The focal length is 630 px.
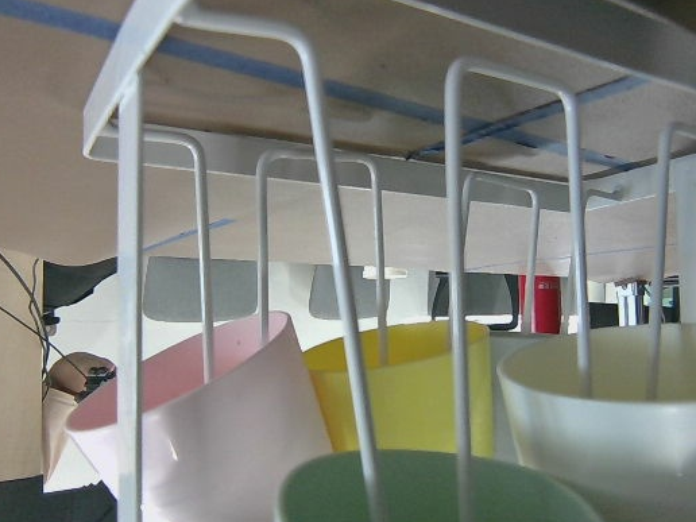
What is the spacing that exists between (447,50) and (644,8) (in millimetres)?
46

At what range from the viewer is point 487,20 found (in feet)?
0.370

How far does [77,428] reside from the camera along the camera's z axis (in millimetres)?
191

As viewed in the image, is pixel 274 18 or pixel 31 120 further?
pixel 31 120

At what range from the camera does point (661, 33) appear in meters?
0.140

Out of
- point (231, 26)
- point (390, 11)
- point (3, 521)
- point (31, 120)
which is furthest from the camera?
point (3, 521)

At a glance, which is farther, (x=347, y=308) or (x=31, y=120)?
(x=31, y=120)

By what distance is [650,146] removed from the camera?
0.817 ft

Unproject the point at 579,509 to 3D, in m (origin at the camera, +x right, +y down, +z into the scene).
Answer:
(0.049, 0.053, 0.130)

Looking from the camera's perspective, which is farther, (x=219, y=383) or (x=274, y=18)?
(x=219, y=383)

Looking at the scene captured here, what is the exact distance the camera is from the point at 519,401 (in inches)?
5.85

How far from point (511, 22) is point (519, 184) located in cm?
15.1

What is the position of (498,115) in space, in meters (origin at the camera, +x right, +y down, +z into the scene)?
(0.050, -0.049, 0.209)

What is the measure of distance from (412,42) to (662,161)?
8.7 cm

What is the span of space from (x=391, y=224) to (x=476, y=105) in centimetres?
22.3

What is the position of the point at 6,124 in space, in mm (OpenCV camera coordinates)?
(-111, -44, 211)

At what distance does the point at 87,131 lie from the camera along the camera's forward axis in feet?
0.621

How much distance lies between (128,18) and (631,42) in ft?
0.354

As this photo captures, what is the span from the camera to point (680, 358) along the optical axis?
179 millimetres

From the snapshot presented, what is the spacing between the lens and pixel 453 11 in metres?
0.109

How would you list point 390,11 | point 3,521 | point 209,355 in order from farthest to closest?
point 3,521 > point 209,355 > point 390,11

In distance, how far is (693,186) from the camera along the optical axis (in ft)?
0.852

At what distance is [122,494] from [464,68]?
0.395ft
